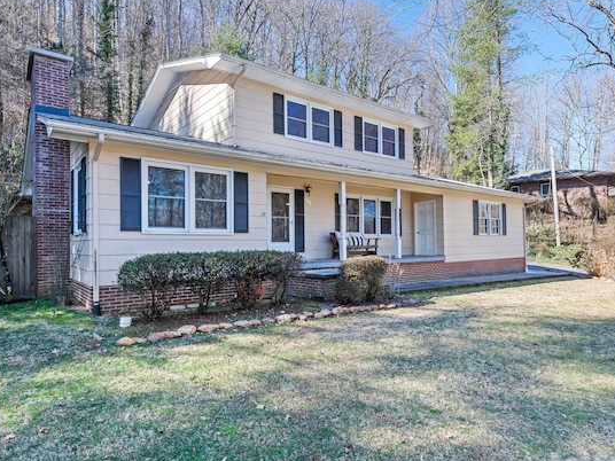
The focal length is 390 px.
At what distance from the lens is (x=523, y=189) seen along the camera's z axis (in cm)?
3019

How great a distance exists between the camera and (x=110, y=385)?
3505 mm

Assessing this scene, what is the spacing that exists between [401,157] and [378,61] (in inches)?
579

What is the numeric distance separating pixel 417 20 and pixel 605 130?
6076 millimetres

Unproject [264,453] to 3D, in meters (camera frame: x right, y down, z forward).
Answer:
(-0.28, 1.45, 2.45)

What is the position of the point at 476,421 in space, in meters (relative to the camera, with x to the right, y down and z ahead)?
(1.29, 1.45, 2.92)

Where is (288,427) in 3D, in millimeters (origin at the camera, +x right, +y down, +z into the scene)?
(-140, 1442, 2784)

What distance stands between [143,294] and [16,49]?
1898 centimetres

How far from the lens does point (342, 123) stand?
11814mm

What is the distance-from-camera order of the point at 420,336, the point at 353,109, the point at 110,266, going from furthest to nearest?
the point at 353,109, the point at 110,266, the point at 420,336

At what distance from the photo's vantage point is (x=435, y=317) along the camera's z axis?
21.8ft

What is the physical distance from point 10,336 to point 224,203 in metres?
4.24

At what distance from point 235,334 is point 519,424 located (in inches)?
142

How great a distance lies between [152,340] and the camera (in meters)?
4.98

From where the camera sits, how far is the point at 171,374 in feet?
12.5

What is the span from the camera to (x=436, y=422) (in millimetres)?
2884

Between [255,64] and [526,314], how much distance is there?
7.93m

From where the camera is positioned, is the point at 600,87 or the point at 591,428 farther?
the point at 600,87

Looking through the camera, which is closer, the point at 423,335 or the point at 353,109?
the point at 423,335

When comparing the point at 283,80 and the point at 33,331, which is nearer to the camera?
the point at 33,331

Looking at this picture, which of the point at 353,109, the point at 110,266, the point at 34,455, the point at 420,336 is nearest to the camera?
the point at 34,455

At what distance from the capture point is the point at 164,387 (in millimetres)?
3476

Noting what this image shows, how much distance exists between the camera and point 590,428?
2.84 meters
